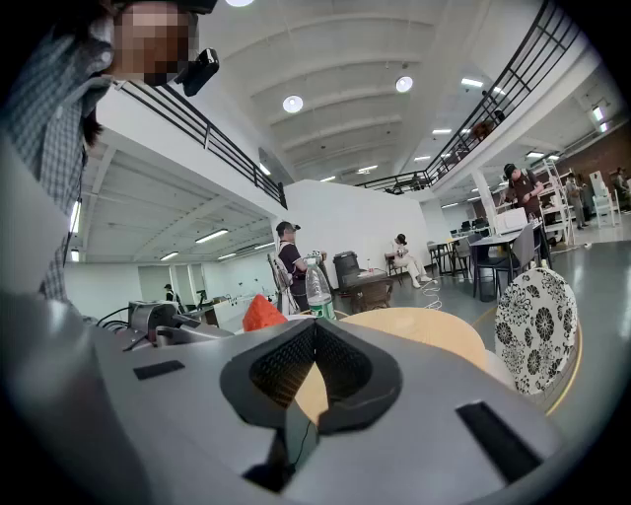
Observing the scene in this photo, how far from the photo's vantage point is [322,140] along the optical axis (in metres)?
4.90

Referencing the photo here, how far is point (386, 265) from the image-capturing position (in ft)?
11.57

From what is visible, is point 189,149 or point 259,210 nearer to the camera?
point 189,149

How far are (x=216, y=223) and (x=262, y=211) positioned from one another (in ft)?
4.43

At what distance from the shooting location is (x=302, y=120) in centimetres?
403.1

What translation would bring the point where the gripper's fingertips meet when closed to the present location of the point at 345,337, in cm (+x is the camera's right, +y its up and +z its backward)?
(2.4, 0.2, 3.0)

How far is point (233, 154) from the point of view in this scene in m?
2.56

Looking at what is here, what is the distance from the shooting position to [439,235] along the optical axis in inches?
153.15

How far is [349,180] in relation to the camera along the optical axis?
19.610 ft

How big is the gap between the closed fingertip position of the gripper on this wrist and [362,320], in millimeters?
599

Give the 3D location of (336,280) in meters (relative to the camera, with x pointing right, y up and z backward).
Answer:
(0.536, -0.821, -3.648)

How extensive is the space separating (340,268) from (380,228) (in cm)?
150.1

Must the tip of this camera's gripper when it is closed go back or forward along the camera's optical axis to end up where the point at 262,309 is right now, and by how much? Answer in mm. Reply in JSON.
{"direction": "forward", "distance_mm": 44}

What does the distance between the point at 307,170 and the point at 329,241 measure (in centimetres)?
384.7

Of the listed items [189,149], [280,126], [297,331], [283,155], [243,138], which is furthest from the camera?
[283,155]

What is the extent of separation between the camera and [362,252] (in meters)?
3.67

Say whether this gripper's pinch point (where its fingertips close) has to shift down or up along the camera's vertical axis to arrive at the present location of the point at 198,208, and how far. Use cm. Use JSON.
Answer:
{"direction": "up", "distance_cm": 81.9}

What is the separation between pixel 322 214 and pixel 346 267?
63.22 inches

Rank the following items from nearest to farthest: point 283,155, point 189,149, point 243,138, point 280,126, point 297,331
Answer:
point 297,331
point 189,149
point 243,138
point 280,126
point 283,155

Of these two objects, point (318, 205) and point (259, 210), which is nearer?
point (259, 210)

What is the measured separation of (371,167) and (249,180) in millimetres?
5221

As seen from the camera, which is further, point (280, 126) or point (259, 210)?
point (280, 126)

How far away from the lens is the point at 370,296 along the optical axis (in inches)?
61.11

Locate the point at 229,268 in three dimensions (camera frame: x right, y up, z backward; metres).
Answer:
(-3.444, -0.845, -5.477)

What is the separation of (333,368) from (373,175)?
6.98 m

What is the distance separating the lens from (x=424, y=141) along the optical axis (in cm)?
400.1

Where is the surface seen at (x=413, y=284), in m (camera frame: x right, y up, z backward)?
(2.058, -0.771, -2.750)
